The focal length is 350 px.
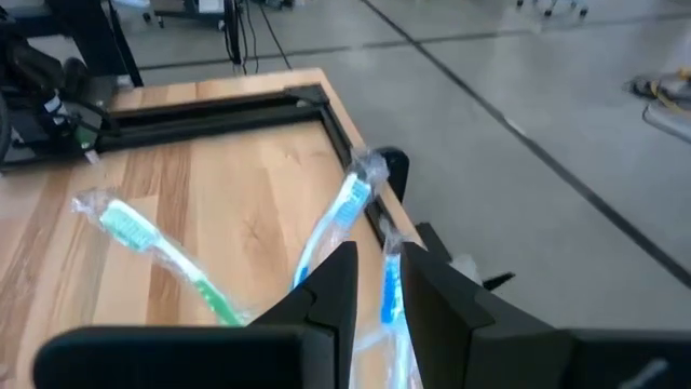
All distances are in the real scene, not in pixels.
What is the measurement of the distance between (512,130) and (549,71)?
989mm

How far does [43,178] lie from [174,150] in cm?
15.3

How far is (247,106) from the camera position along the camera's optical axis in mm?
538

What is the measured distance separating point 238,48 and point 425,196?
1.023 meters

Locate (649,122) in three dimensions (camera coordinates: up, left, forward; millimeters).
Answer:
(460, -1928, 2200)

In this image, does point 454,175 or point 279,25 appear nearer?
point 454,175

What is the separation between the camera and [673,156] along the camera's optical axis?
195.6cm

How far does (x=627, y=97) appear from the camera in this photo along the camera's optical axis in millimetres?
2418

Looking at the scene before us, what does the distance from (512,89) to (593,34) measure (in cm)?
162.1

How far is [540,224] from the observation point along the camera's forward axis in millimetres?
1562

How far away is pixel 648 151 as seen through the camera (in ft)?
6.504

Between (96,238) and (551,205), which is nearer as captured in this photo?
(96,238)

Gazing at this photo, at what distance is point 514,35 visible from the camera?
126.14 inches

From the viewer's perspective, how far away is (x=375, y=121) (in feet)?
6.903

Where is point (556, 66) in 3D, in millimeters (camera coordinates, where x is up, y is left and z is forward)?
(1023, -1676, 2757)

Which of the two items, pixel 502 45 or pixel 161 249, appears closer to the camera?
pixel 161 249

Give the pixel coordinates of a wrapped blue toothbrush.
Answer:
(389, 283)

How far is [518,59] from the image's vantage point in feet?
9.255
